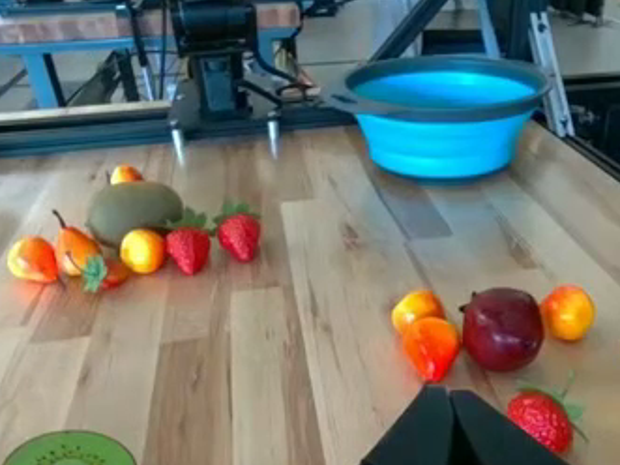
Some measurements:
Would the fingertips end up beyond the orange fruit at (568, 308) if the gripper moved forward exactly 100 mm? No.
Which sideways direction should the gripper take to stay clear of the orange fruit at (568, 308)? Left.
